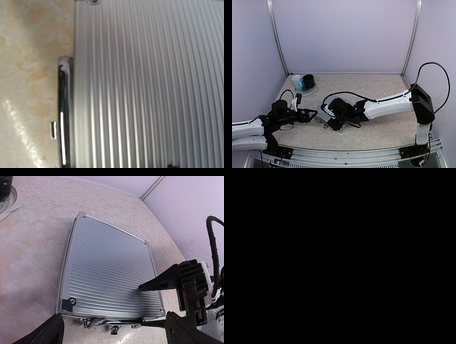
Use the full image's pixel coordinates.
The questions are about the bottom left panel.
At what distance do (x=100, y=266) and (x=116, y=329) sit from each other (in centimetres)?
11.4

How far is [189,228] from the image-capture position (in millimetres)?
673

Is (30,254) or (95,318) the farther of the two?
(30,254)

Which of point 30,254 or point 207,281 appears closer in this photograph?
point 207,281

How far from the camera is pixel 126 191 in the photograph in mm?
726

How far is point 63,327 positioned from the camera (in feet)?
0.306

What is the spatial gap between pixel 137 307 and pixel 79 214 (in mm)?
210

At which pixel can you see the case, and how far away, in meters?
(108,270), 0.203 meters

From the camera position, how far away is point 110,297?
0.586ft

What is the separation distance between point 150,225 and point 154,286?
46.6cm

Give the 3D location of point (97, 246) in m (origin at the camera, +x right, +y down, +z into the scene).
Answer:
(-0.027, -0.024, 0.217)

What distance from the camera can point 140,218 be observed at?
0.576 metres

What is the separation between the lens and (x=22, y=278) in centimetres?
17.0

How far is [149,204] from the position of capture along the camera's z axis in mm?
854

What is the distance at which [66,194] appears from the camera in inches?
14.21

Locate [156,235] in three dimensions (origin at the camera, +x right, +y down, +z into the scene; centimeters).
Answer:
(22.1, -12.6, 58.3)

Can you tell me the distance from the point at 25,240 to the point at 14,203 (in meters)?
0.101

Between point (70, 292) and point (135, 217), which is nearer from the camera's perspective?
point (70, 292)
